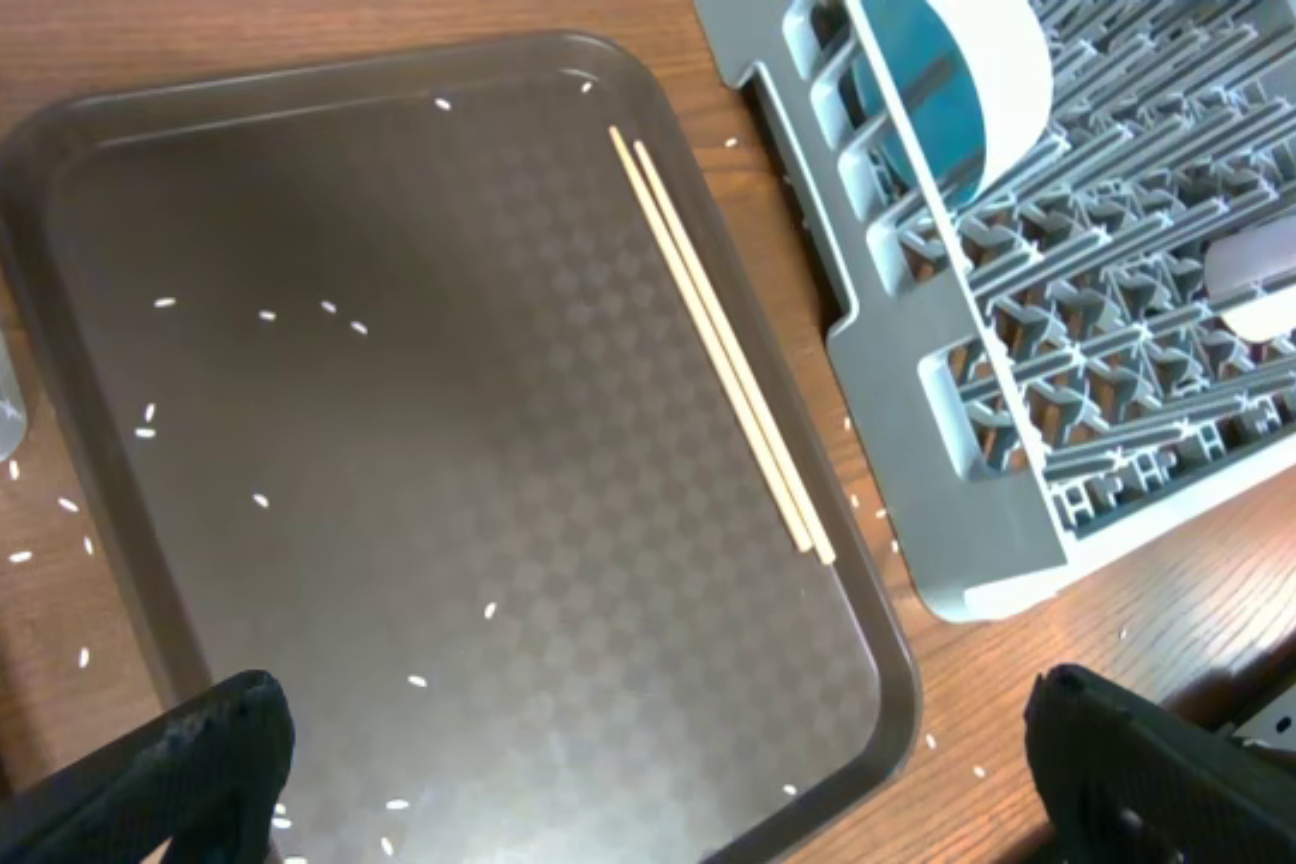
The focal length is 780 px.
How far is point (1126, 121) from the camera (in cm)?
55.1
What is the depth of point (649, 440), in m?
0.378
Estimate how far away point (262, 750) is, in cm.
9.0
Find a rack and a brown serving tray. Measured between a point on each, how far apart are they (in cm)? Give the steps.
Rack: at (970, 541), depth ≈ 36.9 cm
Brown serving tray: at (440, 411), depth ≈ 34.6 cm
Offset in the image plane ≈ 25.2 cm
Depth offset = 36.9 - 34.6 = 2.3 cm
Distance = √(offset in the image plane² + depth offset²) = √(25.2² + 2.3²) = 25.3 cm
